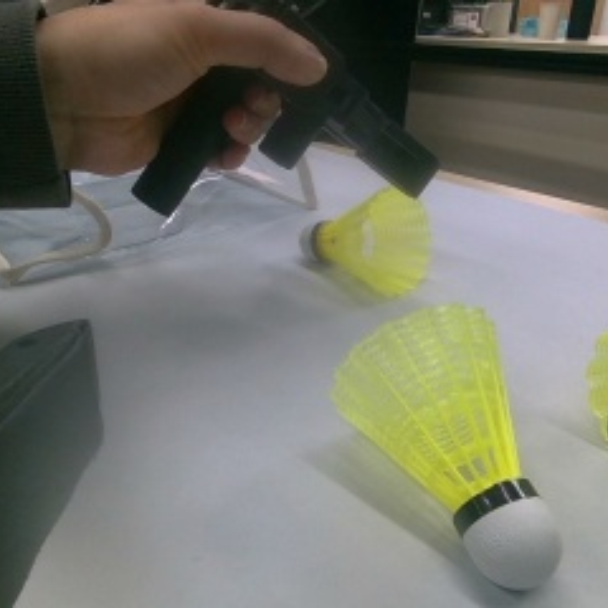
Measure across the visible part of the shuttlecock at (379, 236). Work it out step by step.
Physical size ≈ 6.3 cm
Edges: (343, 214), (429, 266)
Size in pixels = sqrt((429 - 343)^2 + (266 - 214)^2) = 100 px
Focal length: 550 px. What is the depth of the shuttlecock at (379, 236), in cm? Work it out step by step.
Distance = focal length * physical size / size in pixels = 550 * 6.3 / 100 = 34.6 cm
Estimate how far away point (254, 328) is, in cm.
29.4
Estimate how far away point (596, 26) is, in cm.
152.0
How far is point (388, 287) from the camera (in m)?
0.326
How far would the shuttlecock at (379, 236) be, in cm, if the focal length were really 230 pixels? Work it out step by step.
Distance = focal length * physical size / size in pixels = 230 * 6.3 / 100 = 14.5 cm
